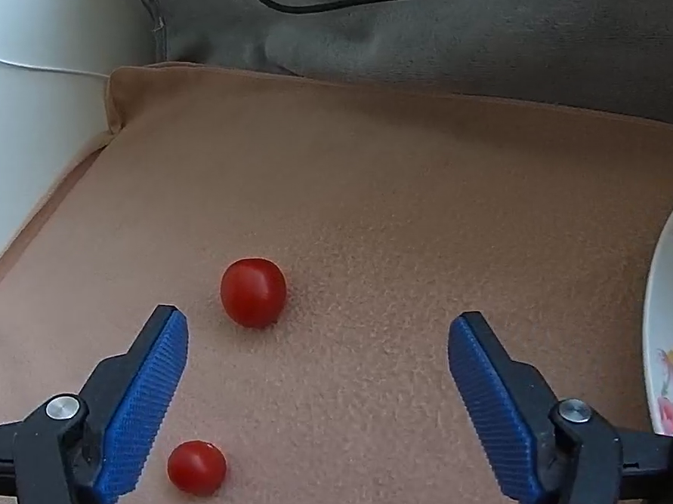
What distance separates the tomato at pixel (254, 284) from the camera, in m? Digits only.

0.210

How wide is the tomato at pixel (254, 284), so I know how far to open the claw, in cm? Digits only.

3.1

